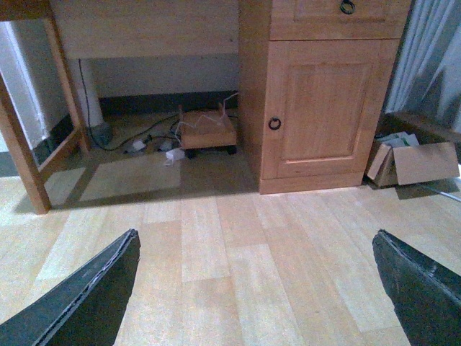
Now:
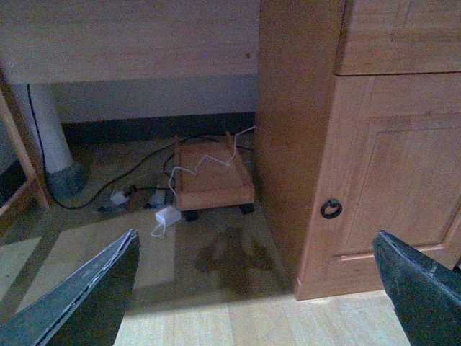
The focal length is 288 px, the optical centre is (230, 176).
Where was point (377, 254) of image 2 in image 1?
on the gripper
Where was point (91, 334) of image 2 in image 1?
on the gripper
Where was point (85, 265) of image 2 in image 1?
on the gripper
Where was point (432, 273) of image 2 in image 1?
on the gripper
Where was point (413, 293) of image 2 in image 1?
on the gripper
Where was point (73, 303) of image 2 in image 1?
on the gripper
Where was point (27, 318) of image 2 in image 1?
on the gripper
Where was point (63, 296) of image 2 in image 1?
on the gripper
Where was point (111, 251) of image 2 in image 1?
on the gripper
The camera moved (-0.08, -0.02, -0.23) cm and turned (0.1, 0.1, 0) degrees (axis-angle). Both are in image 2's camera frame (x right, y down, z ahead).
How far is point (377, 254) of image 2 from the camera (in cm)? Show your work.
Same point in image 1: it moves with the camera, so can't triangulate
Estimated depth ≈ 9.9 cm
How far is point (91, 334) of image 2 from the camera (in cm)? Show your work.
Same point in image 1: it moves with the camera, so can't triangulate
Estimated depth ≈ 7.3 cm
